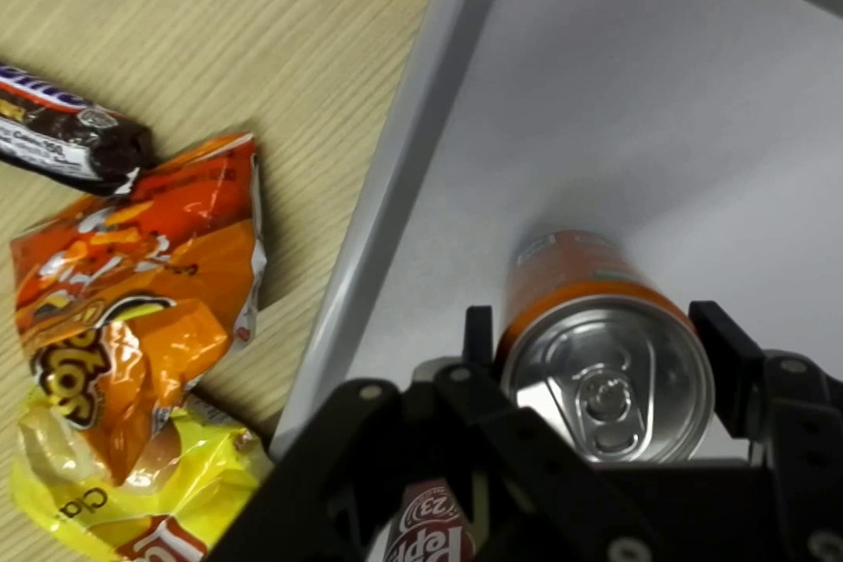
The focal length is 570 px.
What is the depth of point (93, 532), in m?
0.246
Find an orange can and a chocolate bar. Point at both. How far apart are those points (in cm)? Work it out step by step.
Orange can: at (580, 269), depth ≈ 16.2 cm
Chocolate bar: at (53, 125), depth ≈ 21.2 cm
Difference in the image plane ≈ 19.6 cm
Depth difference = 21.2 - 16.2 = 5.0 cm
Straight-line distance = √(difference in the image plane² + depth difference²) = √(19.6² + 5.0²) = 20.2 cm
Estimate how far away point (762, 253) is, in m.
0.245
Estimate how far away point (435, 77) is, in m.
0.213
